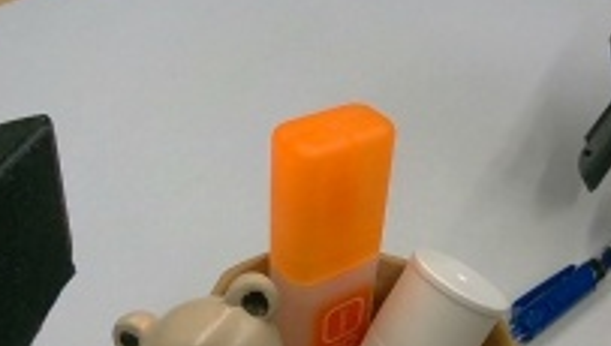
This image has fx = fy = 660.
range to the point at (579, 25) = 473 mm.
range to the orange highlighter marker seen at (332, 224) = 141 mm.
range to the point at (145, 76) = 386 mm.
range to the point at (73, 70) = 385 mm.
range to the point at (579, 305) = 265 mm.
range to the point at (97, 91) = 369 mm.
